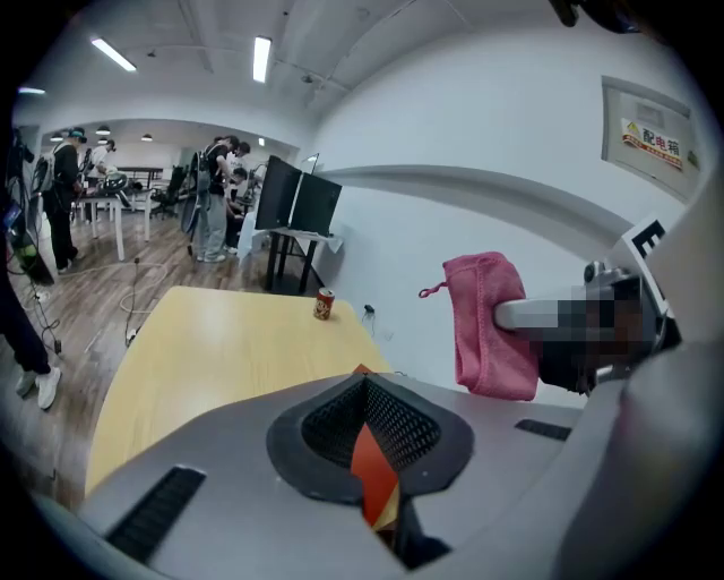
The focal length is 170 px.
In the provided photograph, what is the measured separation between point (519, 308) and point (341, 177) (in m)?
2.540

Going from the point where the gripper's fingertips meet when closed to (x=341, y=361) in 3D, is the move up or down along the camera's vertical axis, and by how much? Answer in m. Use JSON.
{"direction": "down", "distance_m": 0.124}

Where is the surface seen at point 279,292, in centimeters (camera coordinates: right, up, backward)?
(-91.0, -4.4, -179.1)

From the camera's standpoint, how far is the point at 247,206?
2.384 meters

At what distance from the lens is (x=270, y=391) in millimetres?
266

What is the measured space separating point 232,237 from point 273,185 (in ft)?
6.463

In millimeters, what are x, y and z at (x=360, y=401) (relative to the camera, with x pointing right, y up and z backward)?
(-1, -70, -94)

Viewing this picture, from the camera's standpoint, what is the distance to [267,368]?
0.304 meters

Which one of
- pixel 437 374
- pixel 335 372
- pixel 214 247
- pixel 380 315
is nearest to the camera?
pixel 335 372

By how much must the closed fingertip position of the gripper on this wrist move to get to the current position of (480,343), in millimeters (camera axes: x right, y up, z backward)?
(95, 5, -18)

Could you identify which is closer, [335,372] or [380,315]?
[335,372]

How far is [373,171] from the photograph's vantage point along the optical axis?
1416 mm

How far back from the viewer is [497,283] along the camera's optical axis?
0.134 meters

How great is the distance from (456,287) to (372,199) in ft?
5.152

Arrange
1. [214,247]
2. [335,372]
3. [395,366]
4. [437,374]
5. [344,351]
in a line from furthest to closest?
1. [214,247]
2. [395,366]
3. [437,374]
4. [344,351]
5. [335,372]

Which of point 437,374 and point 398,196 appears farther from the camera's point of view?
point 398,196

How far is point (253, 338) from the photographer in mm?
356

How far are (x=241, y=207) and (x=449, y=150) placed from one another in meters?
3.013

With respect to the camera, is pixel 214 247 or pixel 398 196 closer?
pixel 398 196

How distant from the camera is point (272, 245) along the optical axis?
61.73 inches

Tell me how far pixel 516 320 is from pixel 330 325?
0.462 meters

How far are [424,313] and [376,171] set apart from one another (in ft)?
4.315

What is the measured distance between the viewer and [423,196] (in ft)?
3.404

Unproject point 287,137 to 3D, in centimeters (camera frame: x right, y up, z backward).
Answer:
(-170.0, 348.5, -297.7)

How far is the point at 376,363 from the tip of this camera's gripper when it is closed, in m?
0.354

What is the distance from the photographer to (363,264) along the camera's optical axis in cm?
152.1

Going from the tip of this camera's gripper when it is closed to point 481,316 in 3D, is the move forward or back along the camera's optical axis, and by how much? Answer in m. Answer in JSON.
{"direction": "forward", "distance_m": 0.024}
